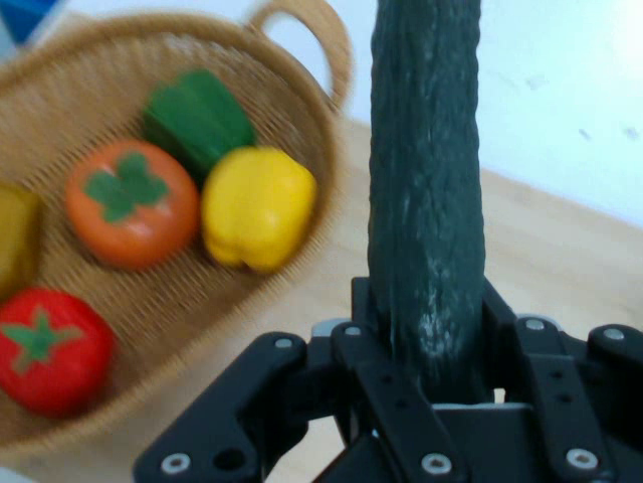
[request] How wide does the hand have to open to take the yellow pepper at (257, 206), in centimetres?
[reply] 7.5cm
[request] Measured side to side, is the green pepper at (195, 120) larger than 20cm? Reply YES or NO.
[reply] NO
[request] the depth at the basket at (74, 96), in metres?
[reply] 0.481m
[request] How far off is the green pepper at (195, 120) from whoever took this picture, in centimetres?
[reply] 44.1cm
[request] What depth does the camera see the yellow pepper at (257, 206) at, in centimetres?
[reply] 40.6cm
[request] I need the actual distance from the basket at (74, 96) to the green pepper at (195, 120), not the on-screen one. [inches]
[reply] 4.5in
